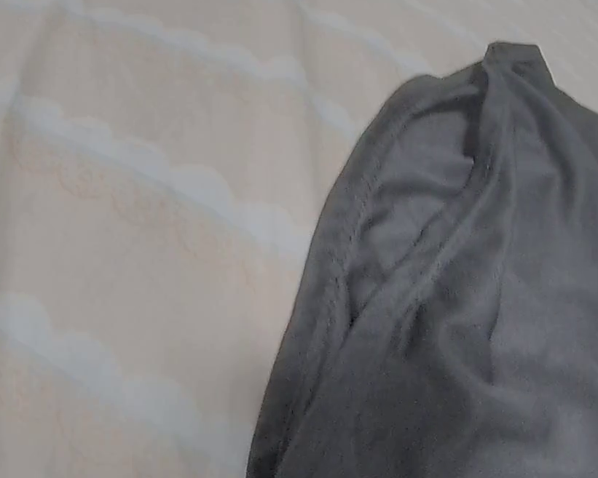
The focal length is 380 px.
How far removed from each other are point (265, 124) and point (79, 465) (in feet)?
0.493

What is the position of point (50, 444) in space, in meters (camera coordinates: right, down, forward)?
(-0.078, 0.058, 0.091)

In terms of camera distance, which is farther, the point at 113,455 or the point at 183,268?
the point at 183,268

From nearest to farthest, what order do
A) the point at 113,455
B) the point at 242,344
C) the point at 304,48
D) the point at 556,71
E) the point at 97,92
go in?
the point at 113,455
the point at 242,344
the point at 97,92
the point at 304,48
the point at 556,71

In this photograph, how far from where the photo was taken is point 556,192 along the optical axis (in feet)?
0.615

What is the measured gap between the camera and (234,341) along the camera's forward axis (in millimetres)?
120

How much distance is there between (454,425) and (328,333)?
5.4 cm

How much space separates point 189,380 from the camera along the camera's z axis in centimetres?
11.0

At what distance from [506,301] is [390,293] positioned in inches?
2.15

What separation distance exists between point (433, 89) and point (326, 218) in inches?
4.36

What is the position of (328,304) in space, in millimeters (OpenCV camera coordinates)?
(10, 21, 124)

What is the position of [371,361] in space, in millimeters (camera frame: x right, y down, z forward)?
(24, 39, 116)

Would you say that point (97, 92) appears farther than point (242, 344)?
Yes

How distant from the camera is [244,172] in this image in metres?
0.155

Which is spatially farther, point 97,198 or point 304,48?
point 304,48

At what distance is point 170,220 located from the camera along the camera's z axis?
138 mm

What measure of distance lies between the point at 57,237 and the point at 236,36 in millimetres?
140

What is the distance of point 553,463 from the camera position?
114 millimetres

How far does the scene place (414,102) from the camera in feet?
0.627

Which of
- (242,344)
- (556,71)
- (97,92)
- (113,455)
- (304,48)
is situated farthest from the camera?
(556,71)

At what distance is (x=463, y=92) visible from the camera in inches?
8.10

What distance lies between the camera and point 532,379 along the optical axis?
0.130 meters

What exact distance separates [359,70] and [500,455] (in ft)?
0.641
